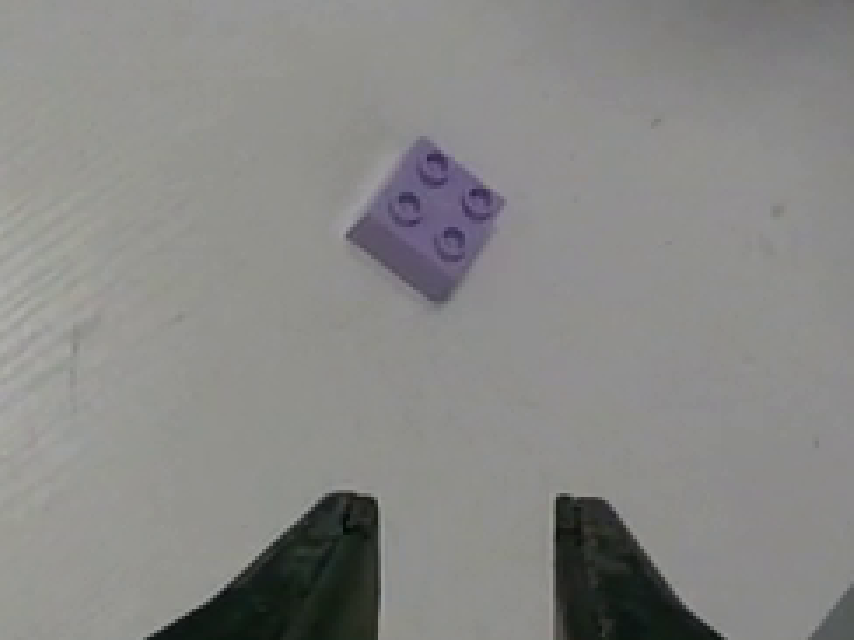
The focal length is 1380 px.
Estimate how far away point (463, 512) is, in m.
0.39
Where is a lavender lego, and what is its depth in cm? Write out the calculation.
Position in the image: (435, 215)
Edge pixels: (393, 272), (468, 171)
Apparent span = sqrt((468 - 393)^2 + (272 - 171)^2) = 126 px
Real span: about 3.6 cm
Distance from the camera = focal length * real span / apparent span = 1380 * 3.6 / 126 = 39.4 cm
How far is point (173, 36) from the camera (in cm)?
38.9
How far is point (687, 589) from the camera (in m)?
0.42
